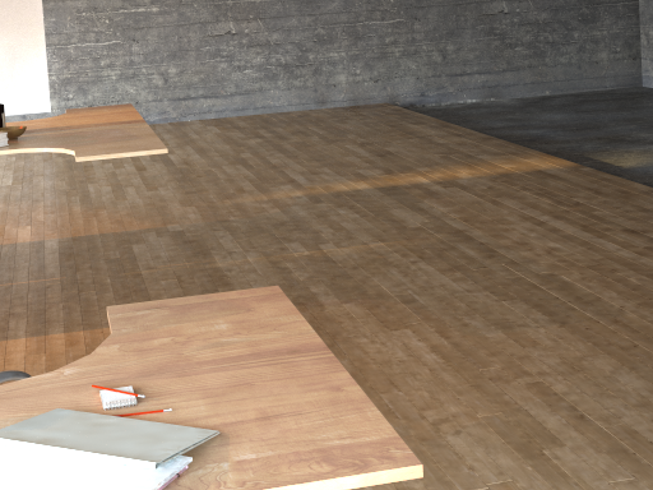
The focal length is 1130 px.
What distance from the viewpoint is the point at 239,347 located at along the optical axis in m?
2.13

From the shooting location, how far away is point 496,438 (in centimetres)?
353

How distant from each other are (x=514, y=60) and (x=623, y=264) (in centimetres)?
724

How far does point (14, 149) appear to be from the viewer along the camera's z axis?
16.0ft

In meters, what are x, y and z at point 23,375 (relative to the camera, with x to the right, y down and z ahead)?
(-0.58, 0.25, 2.22)

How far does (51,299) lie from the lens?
5261mm

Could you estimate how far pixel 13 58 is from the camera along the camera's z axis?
441 inches

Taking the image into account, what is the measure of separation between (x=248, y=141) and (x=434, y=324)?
5.46 meters

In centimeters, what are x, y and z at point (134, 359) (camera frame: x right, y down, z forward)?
(-35, 21, 210)

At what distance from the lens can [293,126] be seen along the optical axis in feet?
34.5

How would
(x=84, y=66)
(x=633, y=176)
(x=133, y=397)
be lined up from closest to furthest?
(x=133, y=397) → (x=633, y=176) → (x=84, y=66)

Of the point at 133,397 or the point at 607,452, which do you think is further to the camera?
the point at 607,452

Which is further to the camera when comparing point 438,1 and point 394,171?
point 438,1

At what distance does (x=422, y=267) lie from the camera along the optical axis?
5441 millimetres

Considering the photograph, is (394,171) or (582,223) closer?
(582,223)

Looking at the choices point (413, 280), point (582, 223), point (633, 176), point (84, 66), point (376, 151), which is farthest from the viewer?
point (84, 66)

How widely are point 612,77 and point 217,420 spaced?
450 inches

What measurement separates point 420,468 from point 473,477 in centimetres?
172

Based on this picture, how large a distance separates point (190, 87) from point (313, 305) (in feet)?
22.5

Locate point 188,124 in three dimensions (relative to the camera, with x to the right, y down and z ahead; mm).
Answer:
(-1382, -1193, 11180)

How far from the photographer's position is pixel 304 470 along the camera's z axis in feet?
5.32

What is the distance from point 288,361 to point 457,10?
10338mm

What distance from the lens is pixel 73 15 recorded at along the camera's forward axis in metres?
10.9
